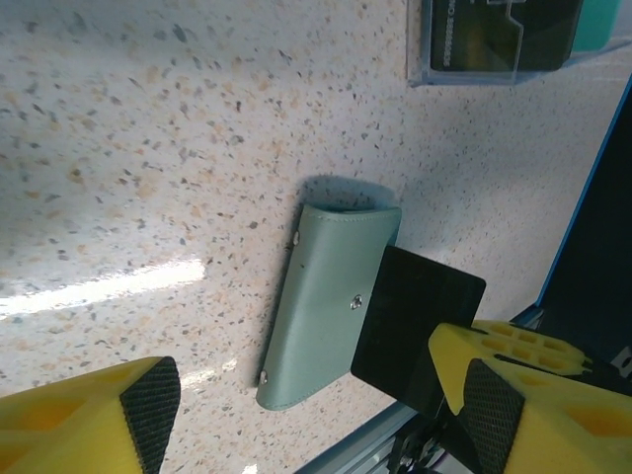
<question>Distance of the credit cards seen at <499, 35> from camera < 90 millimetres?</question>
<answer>No.</answer>
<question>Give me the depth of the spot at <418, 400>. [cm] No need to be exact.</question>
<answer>21 centimetres.</answer>
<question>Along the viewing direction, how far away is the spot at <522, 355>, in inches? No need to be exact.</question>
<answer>7 inches.</answer>
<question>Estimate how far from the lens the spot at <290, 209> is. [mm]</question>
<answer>172 millimetres.</answer>
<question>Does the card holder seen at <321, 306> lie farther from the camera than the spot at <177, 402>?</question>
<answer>Yes.</answer>
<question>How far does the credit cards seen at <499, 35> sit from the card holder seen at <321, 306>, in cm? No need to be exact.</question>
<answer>15 centimetres.</answer>
